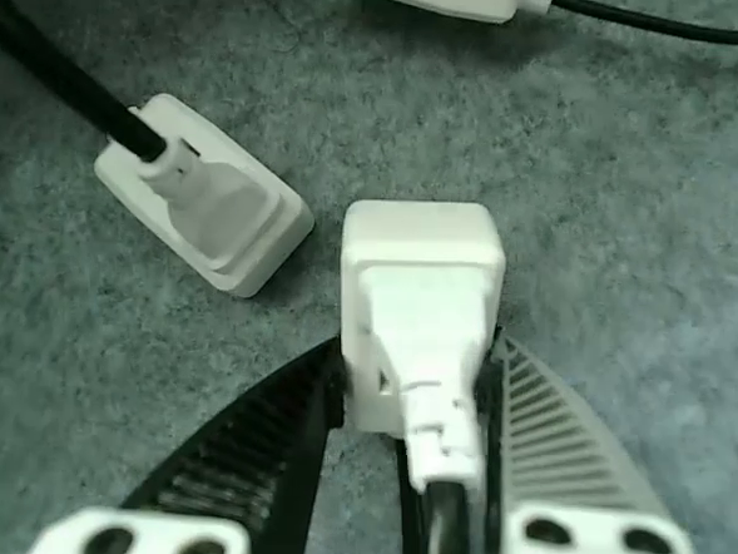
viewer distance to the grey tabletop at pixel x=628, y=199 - 14.2 centimetres
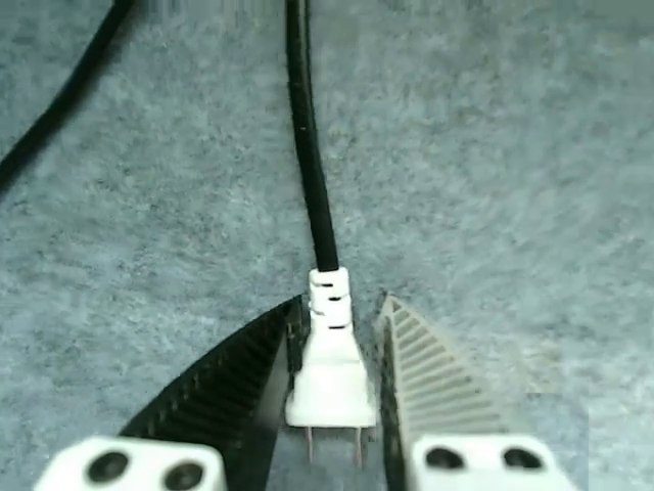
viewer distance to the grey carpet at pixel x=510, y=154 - 8.9 centimetres
